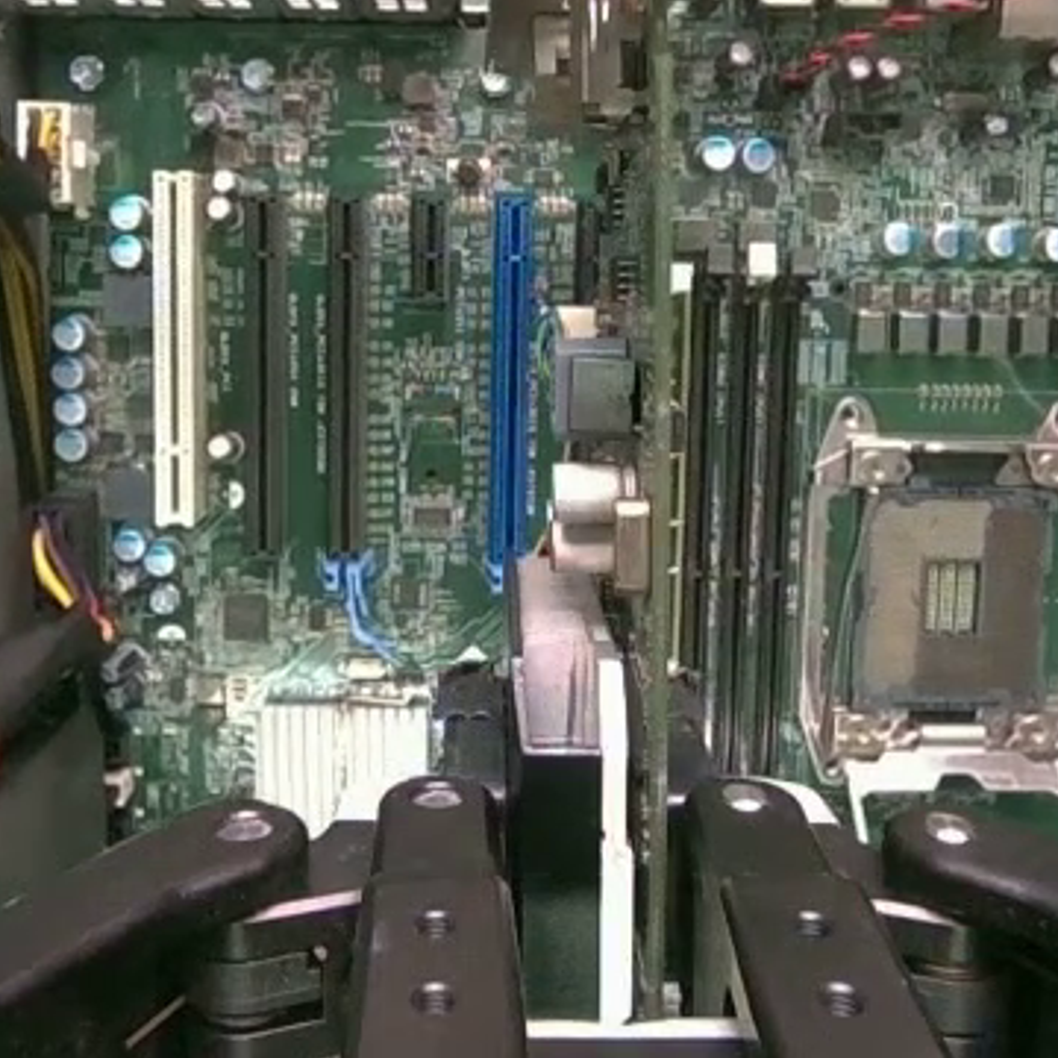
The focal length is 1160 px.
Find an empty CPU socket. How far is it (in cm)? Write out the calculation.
Position in the image: (950, 598)
Endpoints: (944, 711), (959, 491)
Size in the image = sqrt((959 - 944)^2 + (711 - 491)^2) = 221 px
True size: about 5.8 cm
Depth = focal length * true size / size in the image = 1160 * 5.8 / 221 = 30.4 cm
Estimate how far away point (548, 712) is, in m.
0.12
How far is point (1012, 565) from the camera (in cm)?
30.0
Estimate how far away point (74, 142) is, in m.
0.27
